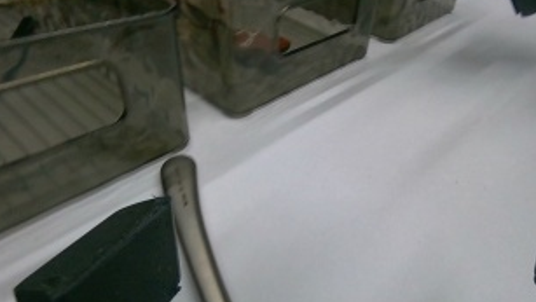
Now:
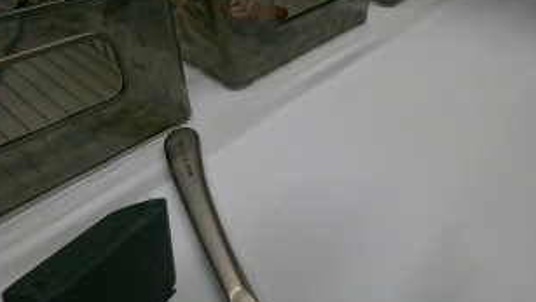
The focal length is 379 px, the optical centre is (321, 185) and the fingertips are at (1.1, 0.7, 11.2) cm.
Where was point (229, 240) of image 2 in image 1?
[221, 274]
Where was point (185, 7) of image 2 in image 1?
[191, 36]
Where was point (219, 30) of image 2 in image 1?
[222, 59]
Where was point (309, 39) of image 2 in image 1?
[310, 71]
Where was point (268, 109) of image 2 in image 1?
[266, 139]
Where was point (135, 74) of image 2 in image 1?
[137, 100]
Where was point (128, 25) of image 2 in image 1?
[134, 53]
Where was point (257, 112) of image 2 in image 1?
[255, 142]
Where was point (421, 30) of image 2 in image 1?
[419, 67]
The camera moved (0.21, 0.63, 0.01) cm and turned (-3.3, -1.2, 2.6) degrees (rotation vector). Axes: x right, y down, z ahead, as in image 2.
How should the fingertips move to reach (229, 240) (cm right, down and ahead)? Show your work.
Same point in image 1: (221, 274)
Lens distortion: small
With the camera's turn undone = (221, 274) rotated by (3.3, 1.2, -2.6) degrees = (234, 255)
Parallax in y = 255 - 240 = 15 px
Pixels from centre = 255 - 185 = 70 px
Depth = (focal length * move down - pixels from centre * move ahead) / parallax = (379 * 0.63 - 70 * 0.01) / 15 = (238.77 - 0.7) / 15 = 238.07 / 15 = 15.9 cm
Right of the camera = (x - centre x) * depth / focal length = (229 - 321) * 15.9 / 379 = -3.9 cm
Down from the camera = (y - centre y) * depth / focal length = (240 - 185) * 15.9 / 379 = 2.3 cm
From the fingertips = (right, down, depth) - fingertips = (-3.9, 2.3, 15.9) - (1.1, 0.7, 11.2) = (-5.0, 1.6, 4.7) cm
If I closed now, would that point be between the fingertips? no
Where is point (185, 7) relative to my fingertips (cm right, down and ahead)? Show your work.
Same point in image 1: (191, 36)
Lens distortion: small, but the point shifts too little to triangulate reliably
Depth ≈ 21.9 cm
Right of the camera = (x - centre x) * depth / focal length = (185 - 321) * 21.9 / 379 = -7.9 cm
Down from the camera = (y - centre y) * depth / focal length = (7 - 185) * 21.9 / 379 = -10.3 cm
From the fingertips = (right, down, depth) - fingertips = (-7.9, -10.3, 21.9) - (1.1, 0.7, 11.2) = (-9.0, -11.0, 10.7) cm
If I closed now, would that point be between the fingertips? no
